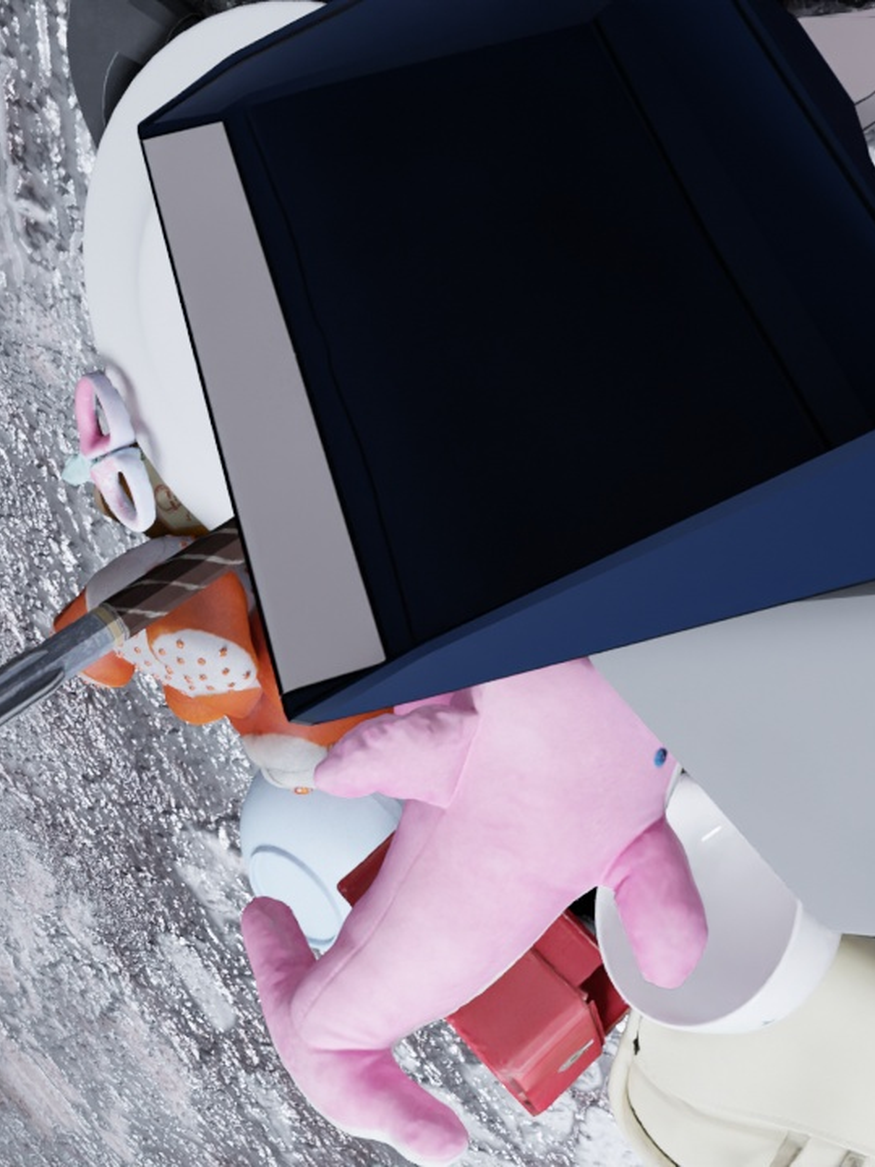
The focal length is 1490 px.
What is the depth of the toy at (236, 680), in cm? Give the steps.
Edge pixels: (91, 576), (311, 778)
Actual size ≈ 14.6 cm
Size in pixels = sqrt((311 - 91)^2 + (778 - 576)^2) = 299 px
Depth = focal length * actual size / size in pixels = 1490 * 14.6 / 299 = 72.8 cm
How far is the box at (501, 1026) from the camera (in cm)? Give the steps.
Edge pixels: (386, 839), (592, 1063)
Actual size ≈ 14.7 cm
Size in pixels = sqrt((592 - 386)^2 + (1063 - 839)^2) = 304 px
Depth = focal length * actual size / size in pixels = 1490 * 14.7 / 304 = 72.0 cm
